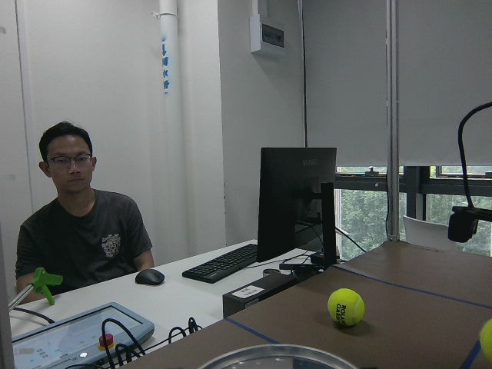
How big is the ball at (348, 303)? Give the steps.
Actual span ≈ 6.7 cm
Edge pixels: (333, 319), (358, 294)
Span in pixels = √((358 - 333)² + (319 - 294)²) = 35 px
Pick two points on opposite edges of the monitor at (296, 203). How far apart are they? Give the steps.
Actual span ≈ 31.6 cm
Edge pixels: (296, 147), (296, 247)
Span in pixels = 247 - 147 = 100 px
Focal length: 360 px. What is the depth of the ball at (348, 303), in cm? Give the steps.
Distance from the camera = focal length · actual span / span in pixels = 360 · 6.7 / 35 = 68.9 cm
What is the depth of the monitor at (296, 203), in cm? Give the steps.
Distance from the camera = focal length · actual span / span in pixels = 360 · 31.6 / 100 = 113.8 cm
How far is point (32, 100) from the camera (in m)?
2.034
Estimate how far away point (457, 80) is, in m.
2.243
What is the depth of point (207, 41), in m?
2.293
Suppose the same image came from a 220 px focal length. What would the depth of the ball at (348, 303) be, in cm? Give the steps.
Distance from the camera = focal length · actual span / span in pixels = 220 · 6.7 / 35 = 42.1 cm
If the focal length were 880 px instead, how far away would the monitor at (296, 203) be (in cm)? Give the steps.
Distance from the camera = focal length · actual span / span in pixels = 880 · 31.6 / 100 = 278.1 cm
